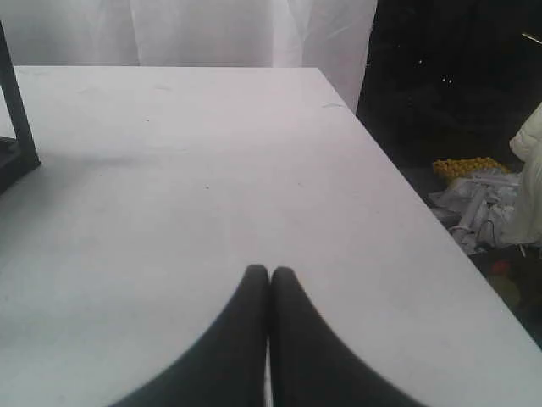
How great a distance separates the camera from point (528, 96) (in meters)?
1.734

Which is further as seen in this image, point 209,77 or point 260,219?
point 209,77

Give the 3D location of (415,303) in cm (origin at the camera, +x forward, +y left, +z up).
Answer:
(33.5, -11.6, -9.3)

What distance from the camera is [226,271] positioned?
35.4cm

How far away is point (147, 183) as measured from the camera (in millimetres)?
457

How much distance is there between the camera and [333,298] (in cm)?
33.5

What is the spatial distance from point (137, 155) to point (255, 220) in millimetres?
186

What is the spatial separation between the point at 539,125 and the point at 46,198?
871mm

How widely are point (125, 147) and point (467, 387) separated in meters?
0.432

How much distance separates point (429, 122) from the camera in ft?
5.740

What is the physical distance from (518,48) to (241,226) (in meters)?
1.699

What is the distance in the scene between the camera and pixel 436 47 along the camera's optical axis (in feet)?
5.269

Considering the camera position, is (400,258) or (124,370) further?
(400,258)

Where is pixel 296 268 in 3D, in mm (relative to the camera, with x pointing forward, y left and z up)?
(362, -23, -71)

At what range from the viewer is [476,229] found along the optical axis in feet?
4.024

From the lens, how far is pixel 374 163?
0.510 m

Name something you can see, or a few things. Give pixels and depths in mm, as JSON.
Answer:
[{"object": "rack post", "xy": [18, 110], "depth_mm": 416}]

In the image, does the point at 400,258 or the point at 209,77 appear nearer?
the point at 400,258
